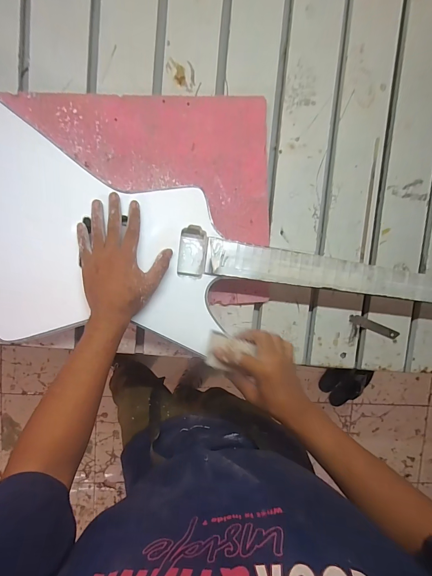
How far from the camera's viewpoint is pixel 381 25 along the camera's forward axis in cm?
65.7

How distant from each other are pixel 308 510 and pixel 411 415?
1.495 meters

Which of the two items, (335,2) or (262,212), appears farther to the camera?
(335,2)

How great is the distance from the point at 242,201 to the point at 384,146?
0.280m

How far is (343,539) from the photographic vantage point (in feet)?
0.750

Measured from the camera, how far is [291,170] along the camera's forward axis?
1.961 feet

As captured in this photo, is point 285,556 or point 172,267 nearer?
point 285,556

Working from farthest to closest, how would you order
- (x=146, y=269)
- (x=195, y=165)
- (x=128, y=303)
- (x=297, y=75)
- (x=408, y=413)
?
1. (x=408, y=413)
2. (x=297, y=75)
3. (x=195, y=165)
4. (x=146, y=269)
5. (x=128, y=303)

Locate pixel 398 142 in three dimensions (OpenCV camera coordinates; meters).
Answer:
(0.319, -0.237, 0.645)

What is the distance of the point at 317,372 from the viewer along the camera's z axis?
1.372 m

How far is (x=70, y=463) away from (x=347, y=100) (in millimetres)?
721

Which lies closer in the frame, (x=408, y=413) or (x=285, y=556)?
(x=285, y=556)

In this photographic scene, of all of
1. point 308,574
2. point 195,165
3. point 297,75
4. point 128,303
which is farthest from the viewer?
point 297,75

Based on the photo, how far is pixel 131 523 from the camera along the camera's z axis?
0.844 feet

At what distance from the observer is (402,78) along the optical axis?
654 millimetres

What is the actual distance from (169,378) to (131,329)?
37.86 inches

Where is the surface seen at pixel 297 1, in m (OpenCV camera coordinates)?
(0.125, -0.447, 0.638)

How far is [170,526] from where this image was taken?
0.808 ft

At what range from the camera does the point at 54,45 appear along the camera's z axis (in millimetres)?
552

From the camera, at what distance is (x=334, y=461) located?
359mm

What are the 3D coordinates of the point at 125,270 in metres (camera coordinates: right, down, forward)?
(-0.132, -0.015, 0.437)

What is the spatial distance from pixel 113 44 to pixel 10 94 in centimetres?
18.1

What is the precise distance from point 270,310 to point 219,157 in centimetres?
27.1
